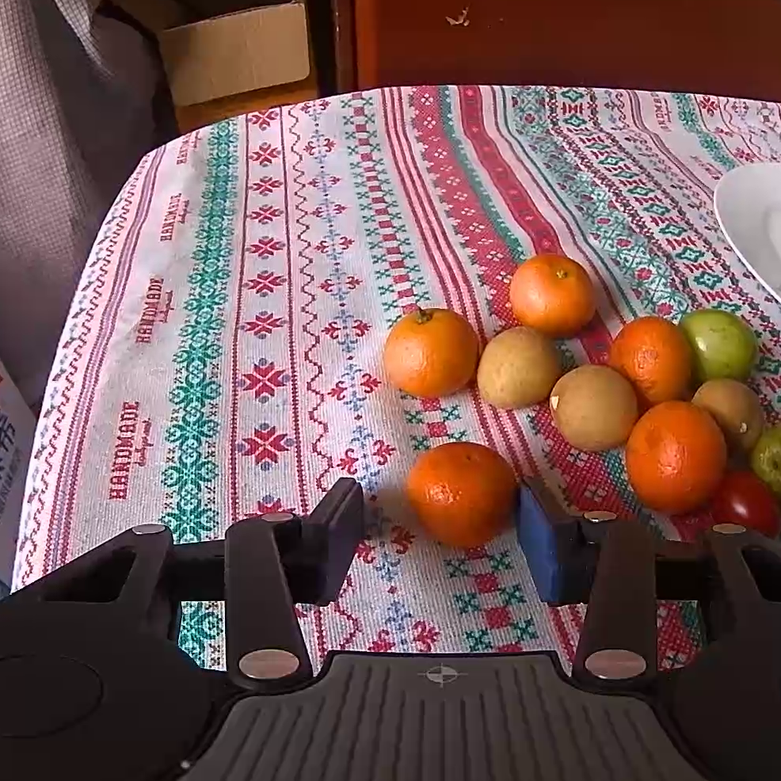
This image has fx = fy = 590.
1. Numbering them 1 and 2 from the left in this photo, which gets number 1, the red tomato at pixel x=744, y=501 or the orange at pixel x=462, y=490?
the orange
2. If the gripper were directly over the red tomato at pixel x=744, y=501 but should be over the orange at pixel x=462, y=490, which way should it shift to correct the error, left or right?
left
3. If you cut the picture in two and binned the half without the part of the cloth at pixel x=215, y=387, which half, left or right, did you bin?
right
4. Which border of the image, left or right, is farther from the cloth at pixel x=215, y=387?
right
